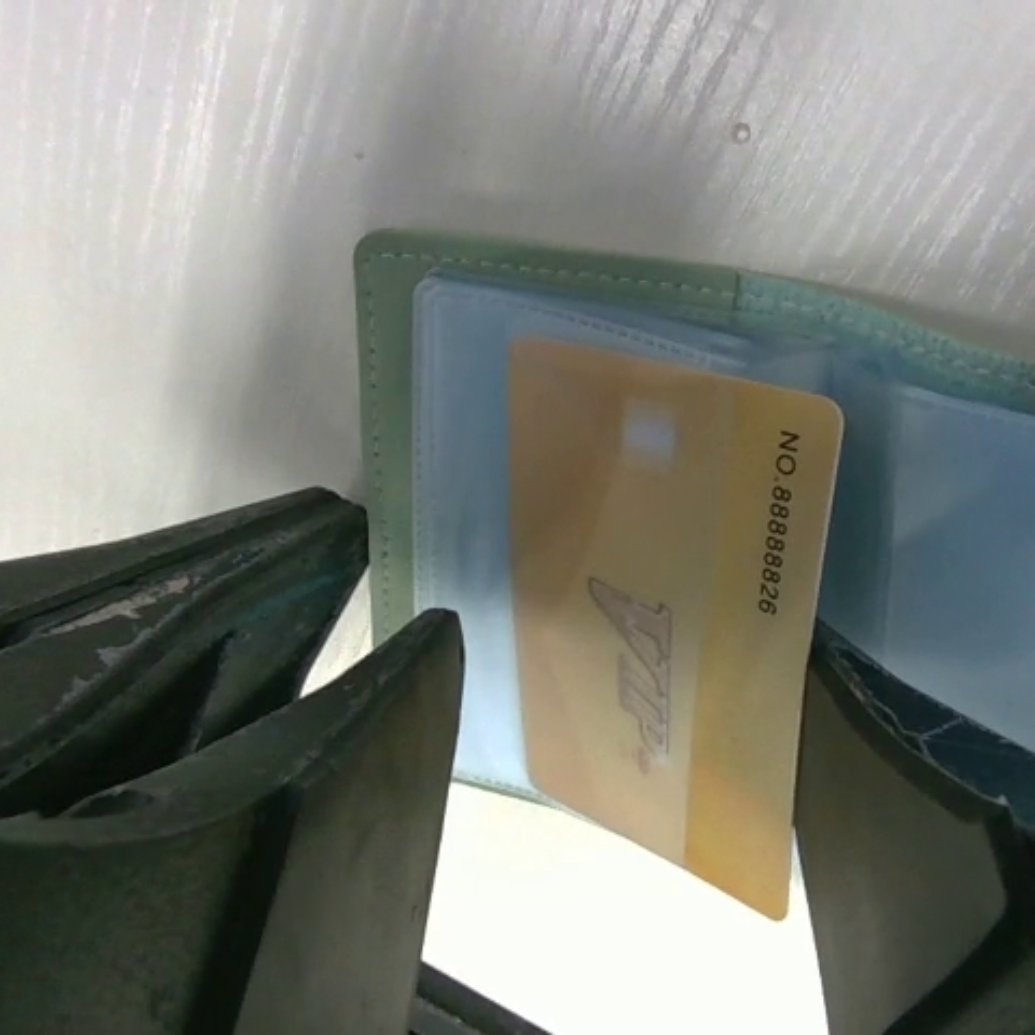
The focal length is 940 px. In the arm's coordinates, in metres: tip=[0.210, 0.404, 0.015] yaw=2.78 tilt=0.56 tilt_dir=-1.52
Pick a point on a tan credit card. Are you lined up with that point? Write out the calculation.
Tan credit card: pixel (671, 458)
Where the gripper would land: (615, 625)
Error right in the image ≈ 0.011 m
Error up in the image ≈ 0.031 m
Image right, in the arm's axes = (cos(yaw), sin(yaw)) = (cos(2.78), sin(2.78)) = (-0.935, 0.354)
Image up, in the arm's axes = (-sin(yaw), cos(yaw)) = (-0.354, -0.935)
Move = error right × image right + error up × image up = 0.011 × (-0.935, 0.354) + 0.031 × (-0.354, -0.935) = (-0.021, -0.025) m
Goal = tip + move = (0.210, 0.404) + (-0.021, -0.025) = (0.189, 0.379) m
Distance to move = √((-0.021)² + (-0.025)²) = 0.033 m
Lined up (within 0.02 m)? 0.033 ≥ 0.02, so no
